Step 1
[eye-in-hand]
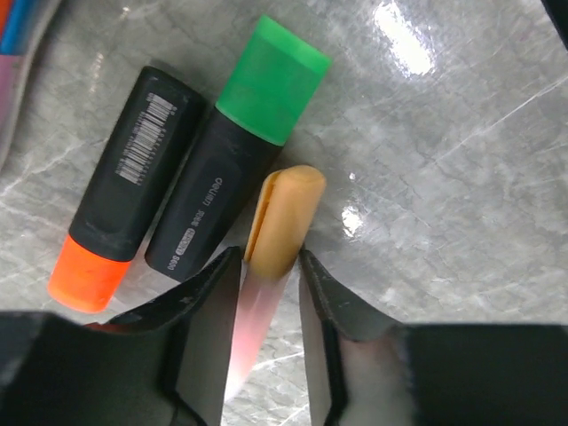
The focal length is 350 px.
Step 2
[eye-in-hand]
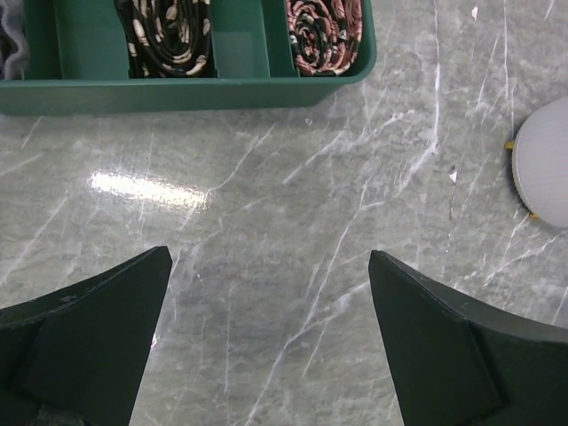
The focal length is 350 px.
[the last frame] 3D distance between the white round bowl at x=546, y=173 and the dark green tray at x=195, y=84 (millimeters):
350
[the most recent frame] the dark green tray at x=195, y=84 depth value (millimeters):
233
